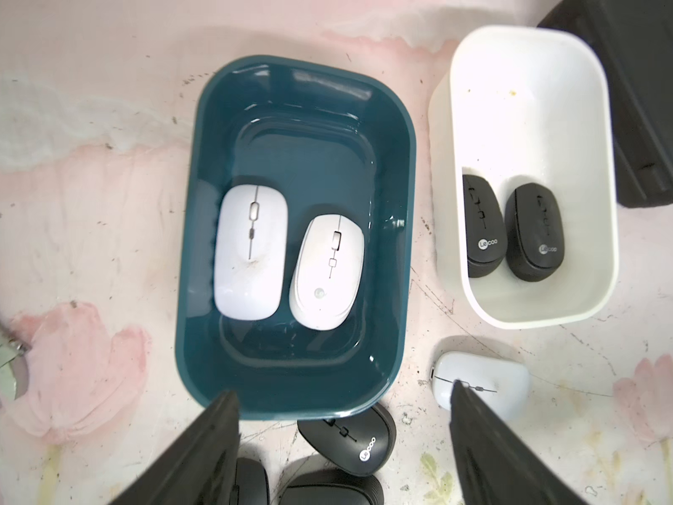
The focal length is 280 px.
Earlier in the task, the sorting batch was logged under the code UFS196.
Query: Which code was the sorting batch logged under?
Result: The sorting batch was logged under the code UFS196.
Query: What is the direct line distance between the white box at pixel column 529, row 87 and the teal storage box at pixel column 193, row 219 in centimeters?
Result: 36.0 cm
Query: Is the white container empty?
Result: No, it isn't.
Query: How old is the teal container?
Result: Can't tell from the photo.
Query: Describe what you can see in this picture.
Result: Seen from above, a teal container holds two white computer mice and a white container holds two black ones, with more mice lying on a floral-patterned surface near the dark gripper fingers.
